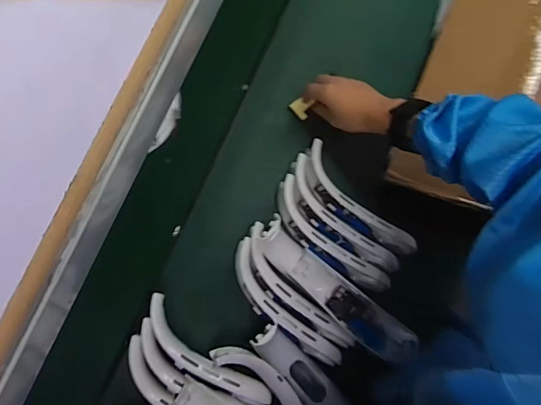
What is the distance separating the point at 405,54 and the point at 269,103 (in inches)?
9.64

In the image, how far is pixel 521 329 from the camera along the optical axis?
0.896 feet

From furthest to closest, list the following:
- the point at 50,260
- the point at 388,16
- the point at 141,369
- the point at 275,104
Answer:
the point at 388,16 > the point at 275,104 > the point at 141,369 > the point at 50,260

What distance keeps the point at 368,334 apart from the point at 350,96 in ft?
1.00

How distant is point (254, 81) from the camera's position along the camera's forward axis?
63.3 centimetres

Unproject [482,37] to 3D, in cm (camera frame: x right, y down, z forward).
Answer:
(29.8, -24.1, 62.6)

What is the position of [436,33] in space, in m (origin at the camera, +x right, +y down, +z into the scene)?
(0.254, -0.266, 0.668)

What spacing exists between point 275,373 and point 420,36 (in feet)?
1.81

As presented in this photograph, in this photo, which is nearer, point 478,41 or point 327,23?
point 478,41

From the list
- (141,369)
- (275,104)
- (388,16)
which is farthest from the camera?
(388,16)

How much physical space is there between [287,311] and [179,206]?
0.730 feet

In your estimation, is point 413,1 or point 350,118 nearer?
point 350,118

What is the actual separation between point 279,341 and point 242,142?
0.945ft

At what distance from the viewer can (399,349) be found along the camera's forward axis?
58.2cm

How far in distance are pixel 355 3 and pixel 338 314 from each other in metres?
0.52

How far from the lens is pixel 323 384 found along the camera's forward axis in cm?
57.9

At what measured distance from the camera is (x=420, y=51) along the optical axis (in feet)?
2.23

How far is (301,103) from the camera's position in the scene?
62.8 cm

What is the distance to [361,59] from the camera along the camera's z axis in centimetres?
72.8

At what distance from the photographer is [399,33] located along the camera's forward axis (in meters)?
0.69

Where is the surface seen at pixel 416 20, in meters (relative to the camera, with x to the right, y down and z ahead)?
(0.229, -0.295, 0.682)

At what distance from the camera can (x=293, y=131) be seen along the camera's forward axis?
2.070ft

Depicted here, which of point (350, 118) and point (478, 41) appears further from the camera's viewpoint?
point (478, 41)
